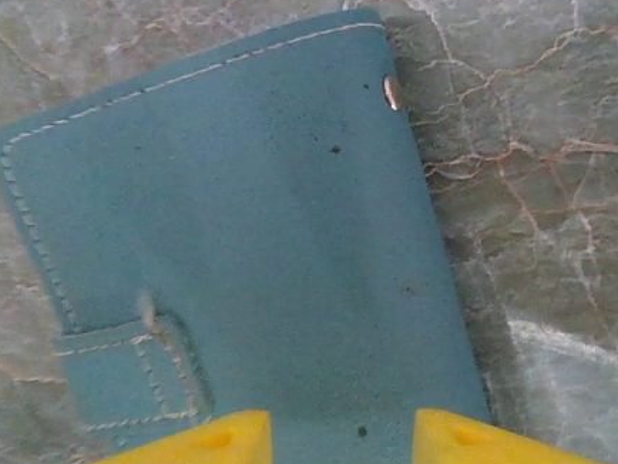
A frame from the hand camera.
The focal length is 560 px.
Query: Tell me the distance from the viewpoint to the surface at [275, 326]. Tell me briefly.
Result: 98 millimetres or so.
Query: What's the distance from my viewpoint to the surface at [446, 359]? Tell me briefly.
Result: It's about 100 millimetres away.
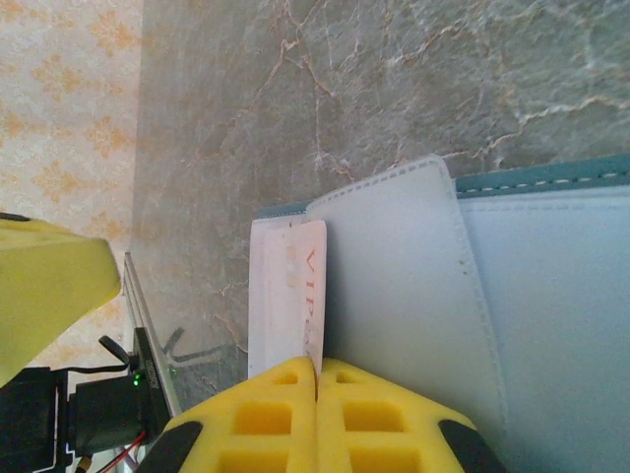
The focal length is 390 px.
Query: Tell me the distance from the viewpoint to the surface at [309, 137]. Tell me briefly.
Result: 129 millimetres or so.
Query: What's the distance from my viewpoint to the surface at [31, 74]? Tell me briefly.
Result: It's about 497 millimetres away.
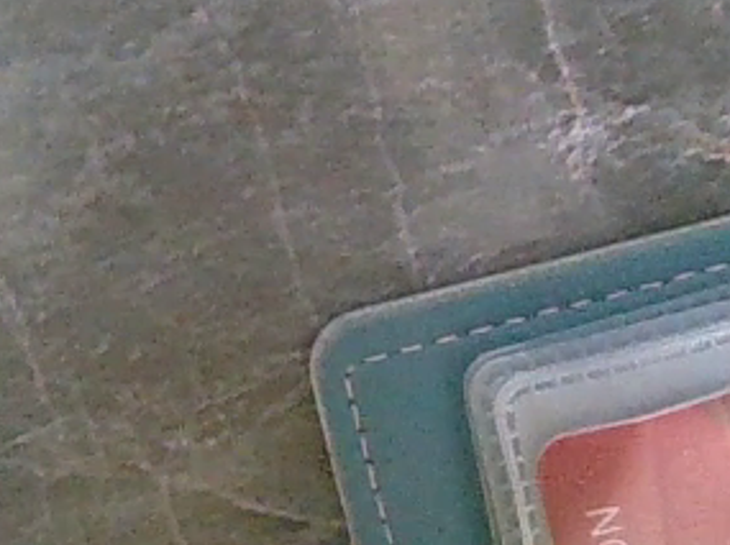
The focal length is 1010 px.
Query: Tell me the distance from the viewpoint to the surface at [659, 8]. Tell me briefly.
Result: 86 millimetres or so.
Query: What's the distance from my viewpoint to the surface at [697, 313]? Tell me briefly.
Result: It's about 87 millimetres away.
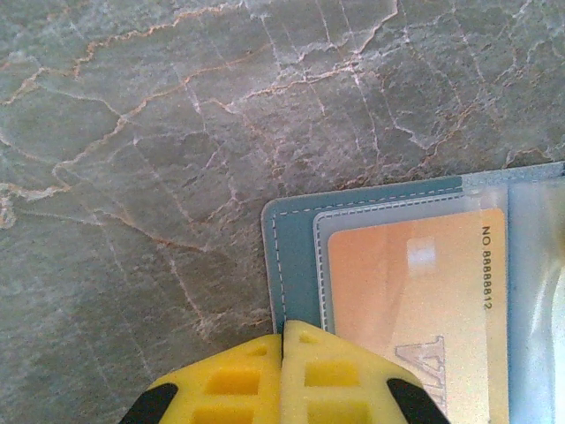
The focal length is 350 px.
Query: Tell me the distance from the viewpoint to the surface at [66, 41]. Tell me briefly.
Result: 74 millimetres or so.
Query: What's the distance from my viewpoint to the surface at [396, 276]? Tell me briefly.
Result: It's about 99 millimetres away.
